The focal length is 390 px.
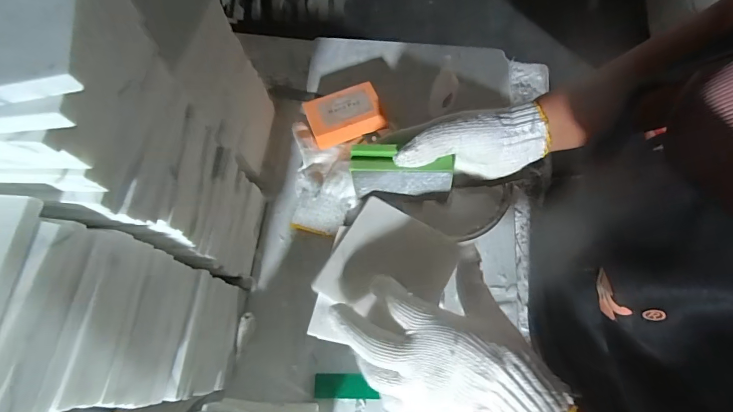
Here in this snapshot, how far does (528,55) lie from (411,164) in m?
1.565

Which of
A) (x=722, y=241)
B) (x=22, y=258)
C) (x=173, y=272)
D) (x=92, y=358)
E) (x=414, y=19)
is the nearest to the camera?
(x=722, y=241)

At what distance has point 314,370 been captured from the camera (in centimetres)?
42.6

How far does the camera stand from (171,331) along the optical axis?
12.24 inches

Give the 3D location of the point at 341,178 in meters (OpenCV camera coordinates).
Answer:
(-0.028, -0.033, 0.467)

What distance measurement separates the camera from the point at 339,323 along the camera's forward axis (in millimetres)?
301

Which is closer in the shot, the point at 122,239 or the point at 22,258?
the point at 22,258

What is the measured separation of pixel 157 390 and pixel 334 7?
1.642m

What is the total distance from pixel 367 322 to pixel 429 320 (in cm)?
5.0

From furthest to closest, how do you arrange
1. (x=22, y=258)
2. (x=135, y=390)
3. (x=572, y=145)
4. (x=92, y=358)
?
(x=572, y=145), (x=135, y=390), (x=92, y=358), (x=22, y=258)

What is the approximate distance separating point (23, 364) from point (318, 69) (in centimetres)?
46.0

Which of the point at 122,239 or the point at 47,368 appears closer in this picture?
the point at 47,368

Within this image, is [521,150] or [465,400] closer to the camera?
[465,400]

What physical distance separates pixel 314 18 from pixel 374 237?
148.7cm

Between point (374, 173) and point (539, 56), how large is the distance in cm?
159.1

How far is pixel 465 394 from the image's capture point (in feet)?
0.867

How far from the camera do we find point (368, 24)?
1765 millimetres

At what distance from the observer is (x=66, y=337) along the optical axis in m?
0.228

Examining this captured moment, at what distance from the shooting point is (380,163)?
349 millimetres

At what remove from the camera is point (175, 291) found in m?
0.314

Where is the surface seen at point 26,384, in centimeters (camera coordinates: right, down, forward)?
(-16.9, 8.9, 21.0)

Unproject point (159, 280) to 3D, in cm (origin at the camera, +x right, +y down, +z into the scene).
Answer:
(-14.7, 5.3, 29.2)

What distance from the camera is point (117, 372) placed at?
259 millimetres
